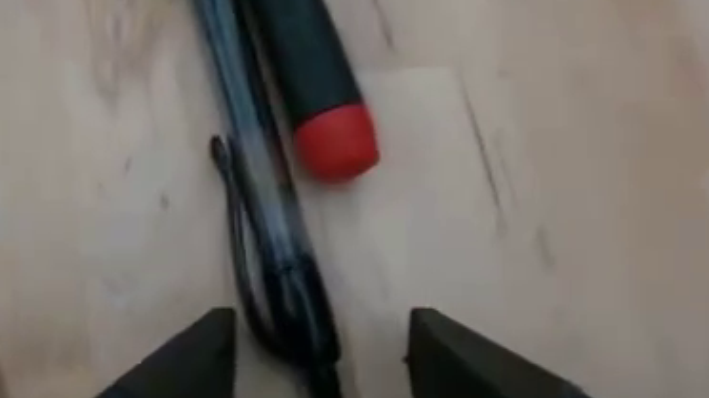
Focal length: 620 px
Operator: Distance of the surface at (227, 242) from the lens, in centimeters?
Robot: 11 cm
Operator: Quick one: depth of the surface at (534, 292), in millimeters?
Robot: 123 mm
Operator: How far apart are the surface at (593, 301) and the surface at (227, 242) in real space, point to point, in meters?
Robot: 0.07 m
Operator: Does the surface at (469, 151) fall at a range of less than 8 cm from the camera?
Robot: no
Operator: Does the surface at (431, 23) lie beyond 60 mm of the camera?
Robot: yes
